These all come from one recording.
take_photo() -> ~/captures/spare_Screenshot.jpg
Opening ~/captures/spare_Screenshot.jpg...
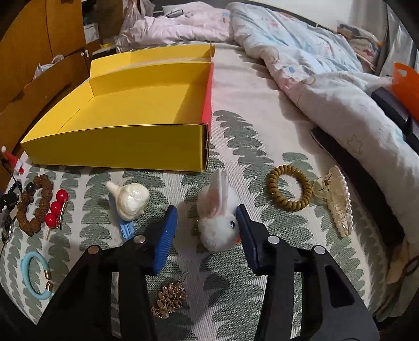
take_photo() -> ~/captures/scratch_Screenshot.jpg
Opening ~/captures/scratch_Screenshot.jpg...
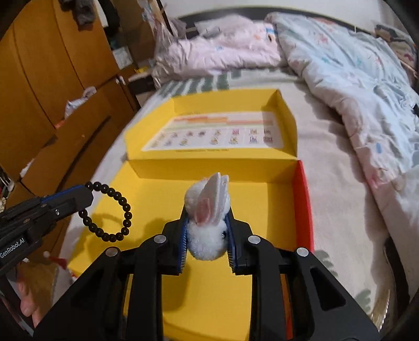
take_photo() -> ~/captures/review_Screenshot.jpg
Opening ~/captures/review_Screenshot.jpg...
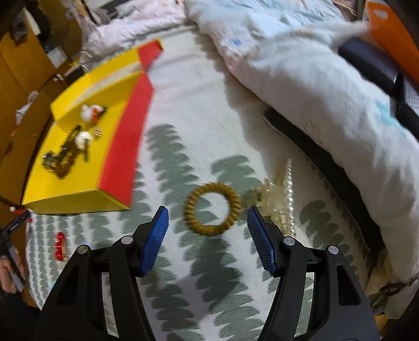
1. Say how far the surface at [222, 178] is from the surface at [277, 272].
5.0 inches
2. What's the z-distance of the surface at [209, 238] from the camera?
5.9 inches
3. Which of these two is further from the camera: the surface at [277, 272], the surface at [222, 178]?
The surface at [222, 178]
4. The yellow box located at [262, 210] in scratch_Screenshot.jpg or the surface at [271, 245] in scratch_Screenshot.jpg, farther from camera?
The yellow box located at [262, 210] in scratch_Screenshot.jpg
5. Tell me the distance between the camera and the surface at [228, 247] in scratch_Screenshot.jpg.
3.1 inches
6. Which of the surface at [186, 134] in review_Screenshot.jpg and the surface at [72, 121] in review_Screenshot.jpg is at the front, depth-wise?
The surface at [186, 134] in review_Screenshot.jpg
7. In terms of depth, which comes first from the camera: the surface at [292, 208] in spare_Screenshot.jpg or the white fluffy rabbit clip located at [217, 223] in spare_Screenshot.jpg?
The white fluffy rabbit clip located at [217, 223] in spare_Screenshot.jpg
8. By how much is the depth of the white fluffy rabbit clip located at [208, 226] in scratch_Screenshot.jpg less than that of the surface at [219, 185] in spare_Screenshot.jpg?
0.9 inches
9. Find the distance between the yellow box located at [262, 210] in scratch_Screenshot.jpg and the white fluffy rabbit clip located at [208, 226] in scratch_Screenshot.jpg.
6.4 inches
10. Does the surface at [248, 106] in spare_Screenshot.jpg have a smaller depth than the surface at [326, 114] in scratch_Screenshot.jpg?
Yep
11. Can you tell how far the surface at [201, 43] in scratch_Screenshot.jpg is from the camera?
24.8 inches
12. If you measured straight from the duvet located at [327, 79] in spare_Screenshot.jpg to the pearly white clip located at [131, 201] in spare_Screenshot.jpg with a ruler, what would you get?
14.6 inches
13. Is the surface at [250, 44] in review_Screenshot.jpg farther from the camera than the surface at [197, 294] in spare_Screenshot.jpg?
Yep
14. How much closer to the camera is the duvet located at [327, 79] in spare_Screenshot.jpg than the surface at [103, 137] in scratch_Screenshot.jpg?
30.1 inches
